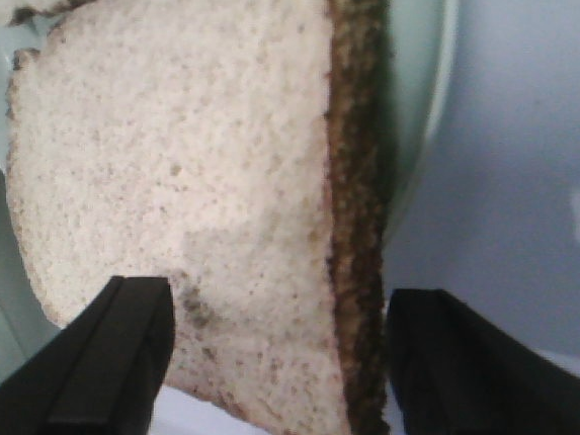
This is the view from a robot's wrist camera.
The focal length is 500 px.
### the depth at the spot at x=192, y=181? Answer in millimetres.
Roughly 115 mm from the viewpoint.

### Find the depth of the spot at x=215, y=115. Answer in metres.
Somewhere near 0.106 m.

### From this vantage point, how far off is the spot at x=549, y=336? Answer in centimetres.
It's 11.4 cm away.

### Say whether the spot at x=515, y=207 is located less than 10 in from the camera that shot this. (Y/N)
Y

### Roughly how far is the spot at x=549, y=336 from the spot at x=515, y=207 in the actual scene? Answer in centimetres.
Roughly 3.2 cm in a straight line.

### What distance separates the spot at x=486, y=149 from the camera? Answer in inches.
Roughly 4.1 in from the viewpoint.

